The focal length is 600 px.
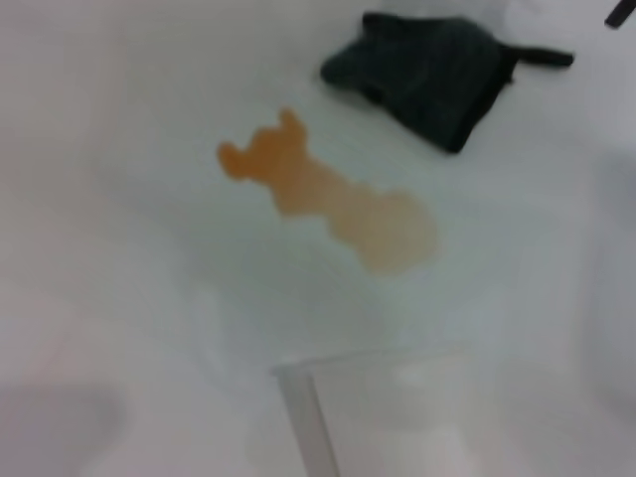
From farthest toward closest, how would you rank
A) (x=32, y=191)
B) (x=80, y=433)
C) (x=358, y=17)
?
(x=358, y=17) → (x=32, y=191) → (x=80, y=433)

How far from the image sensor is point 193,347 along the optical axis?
287mm

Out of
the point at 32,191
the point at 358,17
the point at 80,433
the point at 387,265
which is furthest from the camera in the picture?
the point at 358,17

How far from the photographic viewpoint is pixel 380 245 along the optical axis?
1.099ft

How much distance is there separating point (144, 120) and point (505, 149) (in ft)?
0.722

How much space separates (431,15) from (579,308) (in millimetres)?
214

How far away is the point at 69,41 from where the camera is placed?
0.332 meters

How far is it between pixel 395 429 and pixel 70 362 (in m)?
0.155

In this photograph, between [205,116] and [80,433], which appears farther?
[205,116]

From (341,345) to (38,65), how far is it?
216 mm

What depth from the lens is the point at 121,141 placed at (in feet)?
1.041

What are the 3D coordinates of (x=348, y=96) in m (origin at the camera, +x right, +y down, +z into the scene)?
(0.022, -0.088, 0.368)

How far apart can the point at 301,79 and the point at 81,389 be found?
0.211 meters

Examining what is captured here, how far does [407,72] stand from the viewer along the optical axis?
0.356 metres

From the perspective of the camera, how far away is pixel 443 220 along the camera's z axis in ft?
1.157

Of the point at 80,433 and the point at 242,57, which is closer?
the point at 80,433

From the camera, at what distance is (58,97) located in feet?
1.041

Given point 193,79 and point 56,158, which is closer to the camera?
point 56,158

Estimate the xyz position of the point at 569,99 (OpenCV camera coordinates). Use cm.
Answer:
(17.6, -9.7, 41.7)

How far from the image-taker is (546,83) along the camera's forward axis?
1.367 ft

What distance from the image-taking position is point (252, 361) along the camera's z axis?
292 millimetres

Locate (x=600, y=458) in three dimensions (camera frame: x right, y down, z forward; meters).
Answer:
(0.153, 0.115, 0.322)

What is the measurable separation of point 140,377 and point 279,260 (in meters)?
0.089
